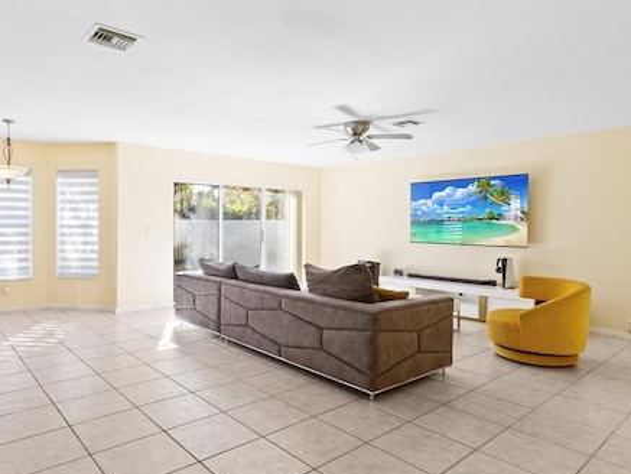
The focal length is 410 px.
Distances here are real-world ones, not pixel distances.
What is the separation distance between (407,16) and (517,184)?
4.24 meters

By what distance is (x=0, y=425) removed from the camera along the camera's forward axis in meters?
2.58

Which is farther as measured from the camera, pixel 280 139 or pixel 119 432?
pixel 280 139

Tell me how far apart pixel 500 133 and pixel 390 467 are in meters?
4.71

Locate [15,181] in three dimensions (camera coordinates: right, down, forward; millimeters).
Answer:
(-4580, -848, 5743)

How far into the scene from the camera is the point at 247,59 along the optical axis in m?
3.10

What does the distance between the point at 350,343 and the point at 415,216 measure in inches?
167

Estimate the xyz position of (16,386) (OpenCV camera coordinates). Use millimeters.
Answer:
(-2507, 1253, 3206)

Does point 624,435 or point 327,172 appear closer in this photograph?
point 624,435

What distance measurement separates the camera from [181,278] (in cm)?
529

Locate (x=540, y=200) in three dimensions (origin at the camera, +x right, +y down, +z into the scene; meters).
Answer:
(3.04, -0.52, 6.08)

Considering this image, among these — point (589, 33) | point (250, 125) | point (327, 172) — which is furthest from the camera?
point (327, 172)

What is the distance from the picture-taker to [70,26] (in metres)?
2.46

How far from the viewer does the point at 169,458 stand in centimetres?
235

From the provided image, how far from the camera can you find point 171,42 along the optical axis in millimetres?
2748

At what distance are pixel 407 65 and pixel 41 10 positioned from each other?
260 cm

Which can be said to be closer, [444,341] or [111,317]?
[444,341]

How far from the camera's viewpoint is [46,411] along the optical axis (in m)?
2.81

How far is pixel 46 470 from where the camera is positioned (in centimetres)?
214

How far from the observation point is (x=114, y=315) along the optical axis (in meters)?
5.83

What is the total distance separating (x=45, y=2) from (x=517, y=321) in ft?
15.4

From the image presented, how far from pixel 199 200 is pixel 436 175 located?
4.04 m

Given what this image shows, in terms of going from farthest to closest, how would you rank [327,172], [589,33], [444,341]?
[327,172], [444,341], [589,33]
